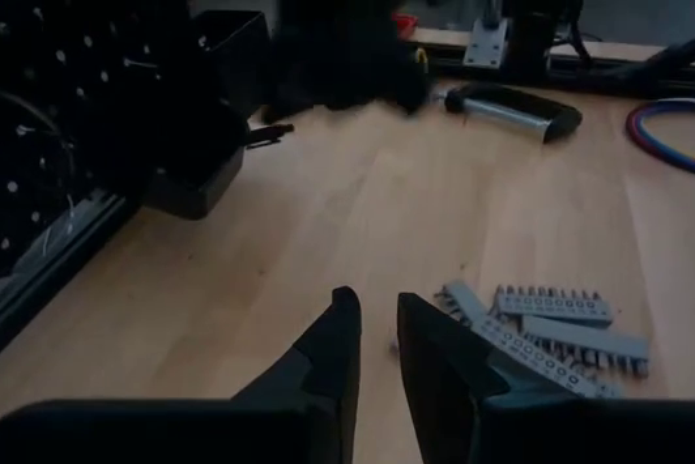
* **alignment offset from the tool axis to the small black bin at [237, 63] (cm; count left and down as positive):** 10.2, -7.5
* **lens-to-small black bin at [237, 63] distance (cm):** 38.2
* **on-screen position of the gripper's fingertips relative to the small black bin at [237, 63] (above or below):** below
